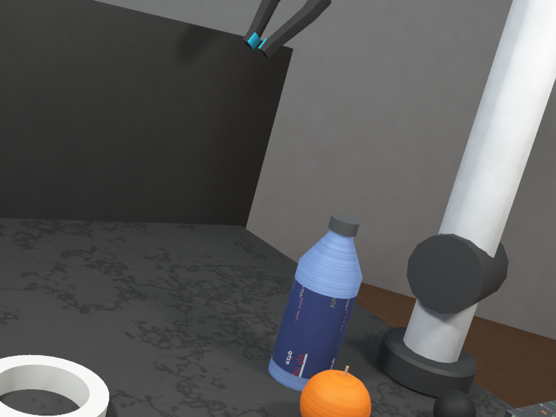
Input: Which is farther away in this picture, the bottle @ column 318, row 306 or pixel column 55, row 235?
Output: Pixel column 55, row 235.
Input: Is pixel column 244, row 114 or is pixel column 214, row 274 the farther one from the camera?
Output: Pixel column 244, row 114.
Input: Is pixel column 372, row 406 farther from the camera than pixel column 279, row 285? True or false?
Output: False.
Input: Give the depth of pixel column 424, row 247 relative to the camera.
Output: About 0.810 meters.
Input: Give the depth of pixel column 196, row 178 relative to the camera.
Output: About 1.170 meters.
Input: Distance of pixel column 424, row 247 relative to the bottle @ column 318, row 306?
Output: About 0.153 meters.
